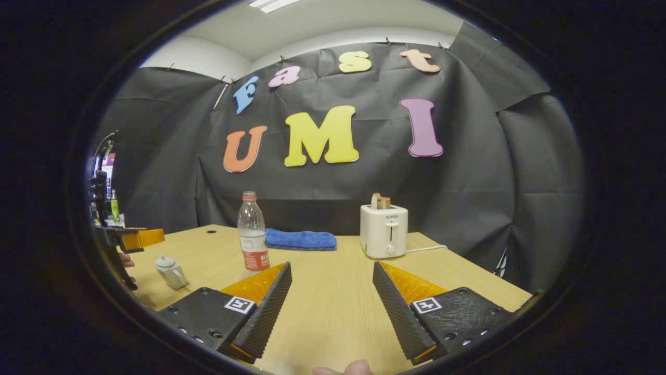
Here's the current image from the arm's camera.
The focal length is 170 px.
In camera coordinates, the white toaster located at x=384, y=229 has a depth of 42.8 centimetres.
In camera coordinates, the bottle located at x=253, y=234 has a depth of 29.5 centimetres.
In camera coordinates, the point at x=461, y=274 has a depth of 27.5 centimetres.
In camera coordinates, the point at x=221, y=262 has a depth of 37.4 centimetres.
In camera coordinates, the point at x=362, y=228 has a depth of 58.2 centimetres.
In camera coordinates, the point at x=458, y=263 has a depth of 33.4 centimetres.
